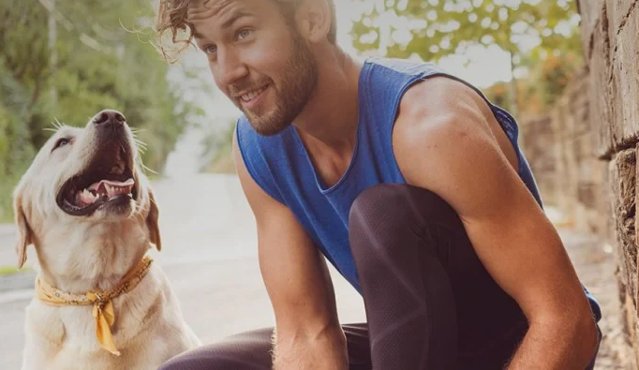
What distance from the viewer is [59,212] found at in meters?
2.71

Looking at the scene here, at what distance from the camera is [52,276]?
2646mm

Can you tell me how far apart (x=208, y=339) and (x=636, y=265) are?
3147 millimetres

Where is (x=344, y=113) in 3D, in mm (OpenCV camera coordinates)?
(58, -166, 1936)

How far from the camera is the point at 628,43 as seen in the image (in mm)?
1456

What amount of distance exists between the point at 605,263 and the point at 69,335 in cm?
451

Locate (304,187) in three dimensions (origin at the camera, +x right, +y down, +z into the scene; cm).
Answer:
(-4, 1, 198)

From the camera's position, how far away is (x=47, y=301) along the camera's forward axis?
253cm

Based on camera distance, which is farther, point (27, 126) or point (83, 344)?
point (27, 126)

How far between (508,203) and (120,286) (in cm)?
140

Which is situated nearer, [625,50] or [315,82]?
[625,50]

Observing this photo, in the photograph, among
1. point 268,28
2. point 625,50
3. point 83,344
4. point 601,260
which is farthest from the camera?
point 601,260

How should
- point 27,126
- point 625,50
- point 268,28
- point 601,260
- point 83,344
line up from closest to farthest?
point 625,50, point 268,28, point 83,344, point 601,260, point 27,126

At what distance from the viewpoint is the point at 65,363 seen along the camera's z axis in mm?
2457

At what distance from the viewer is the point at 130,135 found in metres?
2.74

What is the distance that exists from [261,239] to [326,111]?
0.40 meters

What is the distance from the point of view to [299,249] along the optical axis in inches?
81.1

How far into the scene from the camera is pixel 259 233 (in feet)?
6.98

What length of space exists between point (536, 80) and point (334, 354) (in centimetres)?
1010

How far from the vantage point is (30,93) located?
55.7 ft

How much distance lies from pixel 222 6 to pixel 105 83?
18055mm

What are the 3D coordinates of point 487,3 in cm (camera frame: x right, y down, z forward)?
(163, -176, 802)
